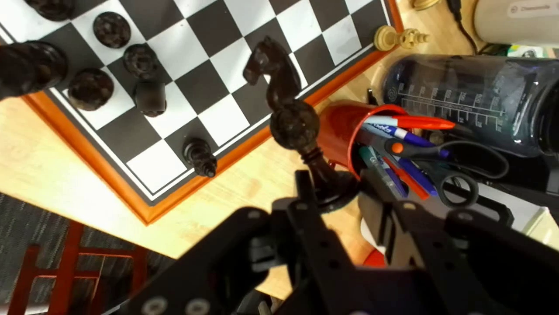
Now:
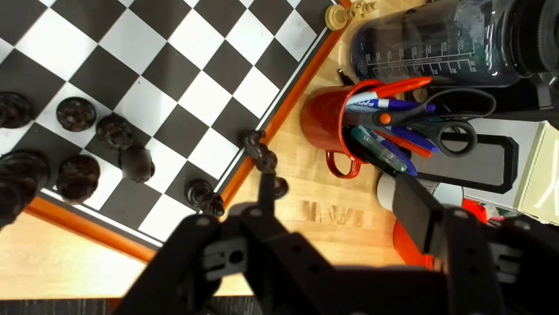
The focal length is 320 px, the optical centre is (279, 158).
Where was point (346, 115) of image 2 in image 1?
[361, 132]
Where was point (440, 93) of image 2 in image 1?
[457, 142]
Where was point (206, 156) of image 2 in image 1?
[216, 119]
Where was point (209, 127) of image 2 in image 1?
[230, 93]
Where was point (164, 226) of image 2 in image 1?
[151, 171]
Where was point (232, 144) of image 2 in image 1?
[245, 117]
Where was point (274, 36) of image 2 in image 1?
[321, 33]
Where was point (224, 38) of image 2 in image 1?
[275, 16]
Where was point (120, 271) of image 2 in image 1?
[94, 196]
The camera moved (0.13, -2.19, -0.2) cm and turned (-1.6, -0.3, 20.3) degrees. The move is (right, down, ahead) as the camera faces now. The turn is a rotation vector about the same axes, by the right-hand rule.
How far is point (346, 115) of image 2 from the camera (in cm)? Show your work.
In image 1: (361, 132)
Lens distortion: small
With the camera's turn undone = (361, 132) rotated by (1.6, 0.3, -20.3) degrees = (347, 96)
Disparity in y = 96 − 115 = -19 px
Pixels from centre = 96 − 158 = -62 px
Depth = (focal length × move down − pixels from centre × move ahead) ÷ disparity = (320 × (-2.19) − (-62) × (-0.2)) ÷ (-19) = (-700.8 − 12.4) ÷ (-19) = -713.2 ÷ (-19) = 37.5 cm
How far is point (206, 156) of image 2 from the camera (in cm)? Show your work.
In image 1: (216, 119)
Lens distortion: small
With the camera's turn undone = (216, 119) rotated by (1.6, 0.3, -20.3) degrees = (206, 134)
Disparity in y = 134 − 156 = -22 px
Pixels from centre = 134 − 158 = -24 px
Depth = (focal length × move down − pixels from centre × move ahead) ÷ disparity = (320 × (-2.19) − (-24) × (-0.2)) ÷ (-22) = (-700.8 − 4.8) ÷ (-22) = -705.6 ÷ (-22) = 32.1 cm
